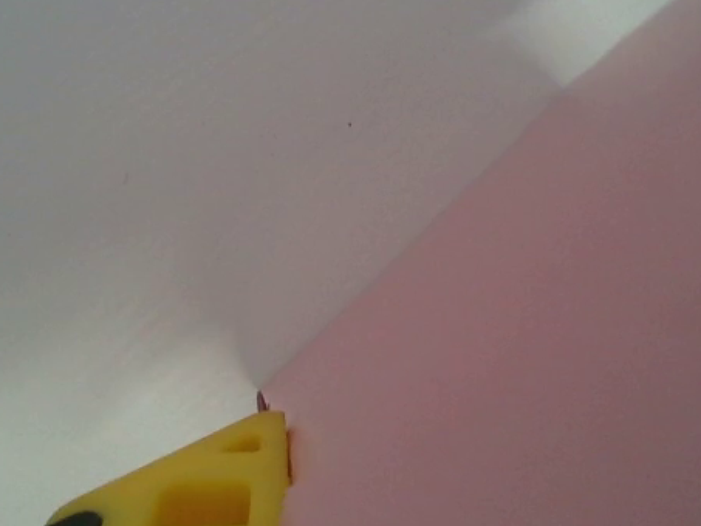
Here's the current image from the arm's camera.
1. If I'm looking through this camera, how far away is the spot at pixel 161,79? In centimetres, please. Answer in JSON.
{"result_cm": 19.0}
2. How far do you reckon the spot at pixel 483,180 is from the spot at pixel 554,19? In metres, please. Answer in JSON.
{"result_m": 0.075}
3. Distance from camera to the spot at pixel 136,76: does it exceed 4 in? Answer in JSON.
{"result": true}
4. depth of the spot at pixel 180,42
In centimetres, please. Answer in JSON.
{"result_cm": 19.1}
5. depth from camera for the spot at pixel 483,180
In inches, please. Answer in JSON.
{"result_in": 8.3}
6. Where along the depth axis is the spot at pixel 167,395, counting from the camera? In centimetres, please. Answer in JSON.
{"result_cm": 19.0}
